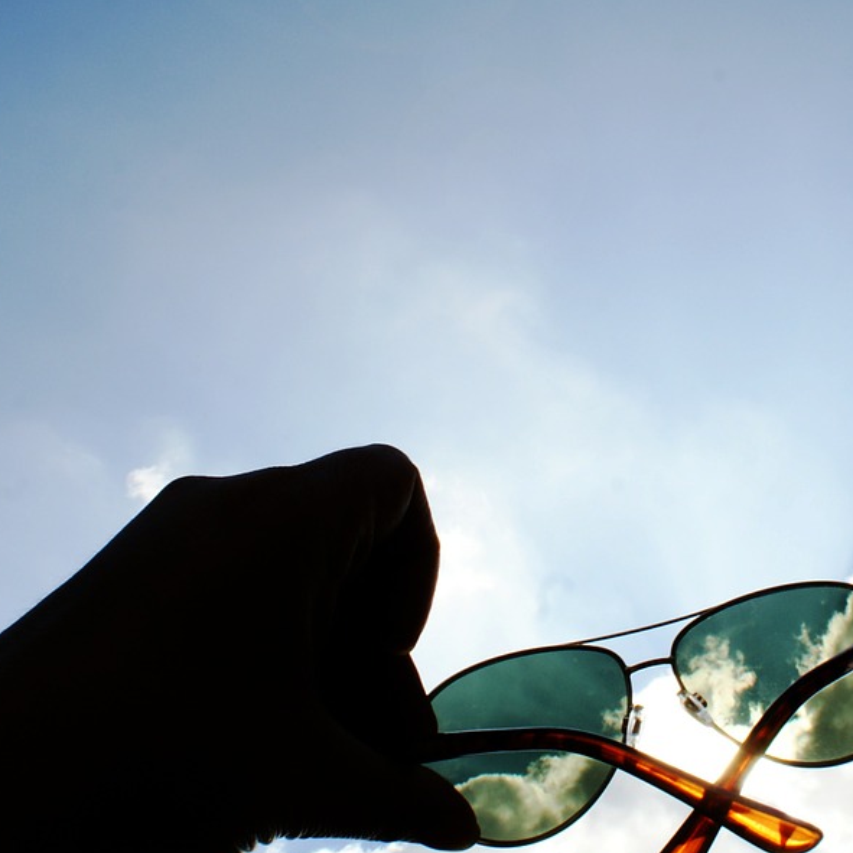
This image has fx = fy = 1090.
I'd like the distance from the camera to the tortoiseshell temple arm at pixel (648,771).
Close to 24.5 cm.
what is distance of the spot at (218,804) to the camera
It's 17.1 cm away.
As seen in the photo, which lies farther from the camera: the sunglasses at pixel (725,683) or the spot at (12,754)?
The sunglasses at pixel (725,683) is farther.
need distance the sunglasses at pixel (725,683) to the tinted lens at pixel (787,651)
Somewhere around 2.2 cm.
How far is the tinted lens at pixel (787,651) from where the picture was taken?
It's roughly 29.2 cm from the lens.
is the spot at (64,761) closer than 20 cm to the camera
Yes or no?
Yes
